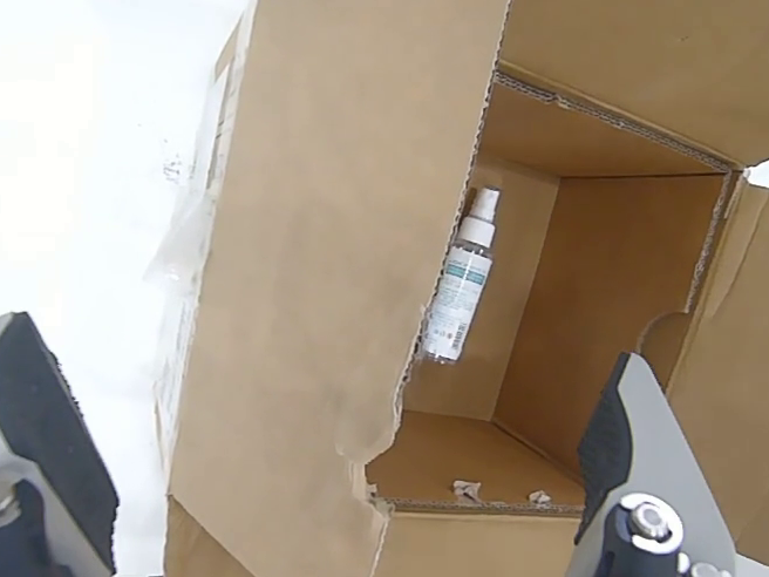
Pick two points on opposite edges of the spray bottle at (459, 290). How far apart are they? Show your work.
True span ≈ 14.0 cm
Endpoints: (437, 361), (492, 188)
Span in the image = √((492 - 437)² + (361 - 188)²) = 182 px
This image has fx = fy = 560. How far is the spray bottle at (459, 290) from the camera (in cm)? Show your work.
Distance from the camera = focal length · true span / span in the image = 560 · 14.0 / 182 = 43.1 cm
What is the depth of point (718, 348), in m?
0.355
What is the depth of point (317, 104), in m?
0.193
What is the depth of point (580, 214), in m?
0.459
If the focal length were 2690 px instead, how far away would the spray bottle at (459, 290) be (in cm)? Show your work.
Distance from the camera = focal length · true span / span in the image = 2690 · 14.0 / 182 = 206.9 cm
